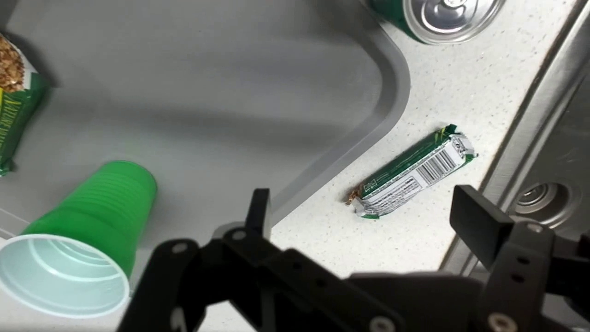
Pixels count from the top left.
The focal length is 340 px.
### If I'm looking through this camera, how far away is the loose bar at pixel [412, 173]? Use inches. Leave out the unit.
12.8

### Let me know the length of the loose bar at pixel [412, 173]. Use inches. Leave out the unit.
5.2

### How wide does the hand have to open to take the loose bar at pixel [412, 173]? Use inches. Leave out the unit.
1.6

